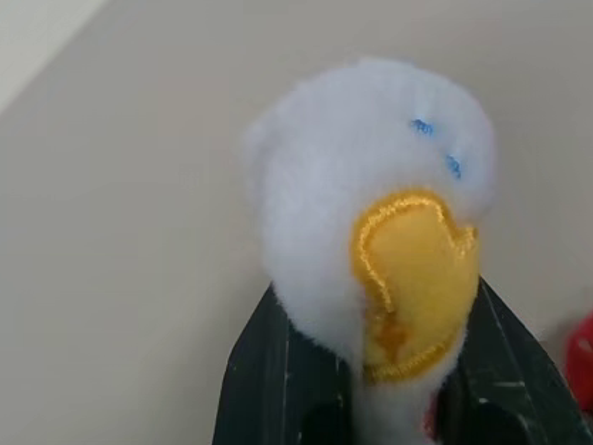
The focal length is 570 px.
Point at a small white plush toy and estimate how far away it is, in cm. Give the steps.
Position in the image: (371, 161)
Endpoints: (280, 301), (478, 270)
Size in pixels = √((478 - 280)² + (301 - 270)²) = 200 px
True size ≈ 2.4 cm
Distance = focal length × true size / size in pixels = 570 × 2.4 / 200 = 6.8 cm
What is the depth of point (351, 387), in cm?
6.6
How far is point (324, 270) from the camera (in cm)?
6.3
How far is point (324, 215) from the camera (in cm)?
6.3
